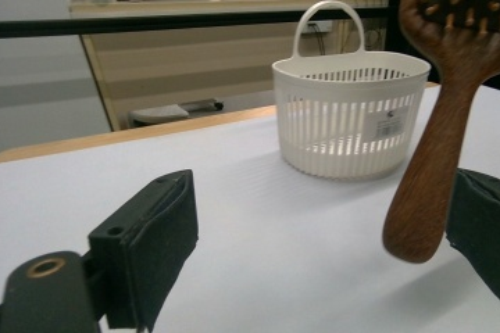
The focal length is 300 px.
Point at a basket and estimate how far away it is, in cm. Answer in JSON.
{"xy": [349, 95], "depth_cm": 25.3}
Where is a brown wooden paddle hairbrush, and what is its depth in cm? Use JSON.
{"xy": [482, 38], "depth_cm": 14.7}
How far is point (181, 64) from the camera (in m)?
1.315
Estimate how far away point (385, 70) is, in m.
0.361
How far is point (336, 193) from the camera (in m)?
0.286
